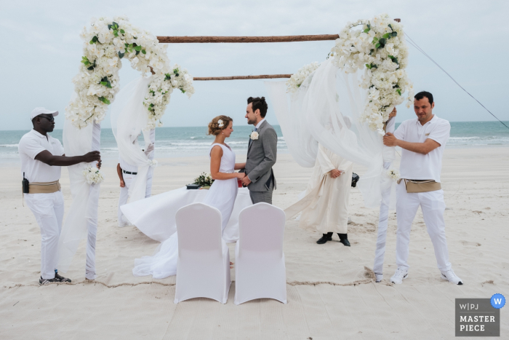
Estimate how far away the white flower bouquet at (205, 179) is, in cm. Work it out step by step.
Endpoints: (198, 176), (210, 186)
Physical span ≈ 25.1 cm
Span in the image = sqrt((210 - 198)^2 + (186 - 176)^2) = 16 px
Focal length ≈ 360 px
Distance from the camera = focal length * physical span / span in the image = 360 * 25.1 / 16 = 564.8 cm
